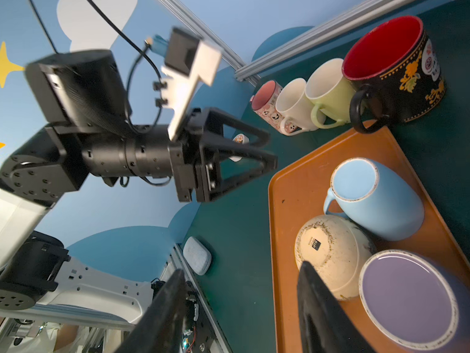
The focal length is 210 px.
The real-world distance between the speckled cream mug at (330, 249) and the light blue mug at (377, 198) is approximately eight centimetres.
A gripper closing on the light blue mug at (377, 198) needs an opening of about seven centimetres.
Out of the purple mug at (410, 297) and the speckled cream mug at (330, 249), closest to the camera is the purple mug.
